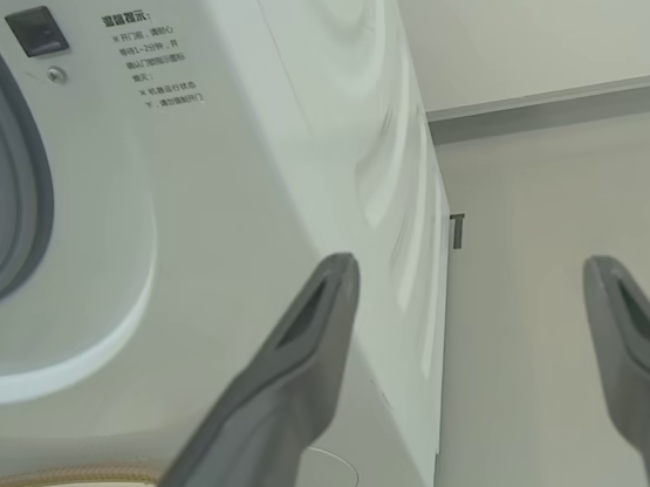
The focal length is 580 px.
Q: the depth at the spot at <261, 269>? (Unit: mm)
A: About 344 mm from the camera.
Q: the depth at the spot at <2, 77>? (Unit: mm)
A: About 314 mm from the camera.
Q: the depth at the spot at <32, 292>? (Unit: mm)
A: About 419 mm from the camera.
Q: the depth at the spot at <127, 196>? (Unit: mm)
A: About 341 mm from the camera.
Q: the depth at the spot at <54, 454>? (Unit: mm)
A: About 518 mm from the camera.
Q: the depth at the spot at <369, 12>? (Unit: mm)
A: About 486 mm from the camera.
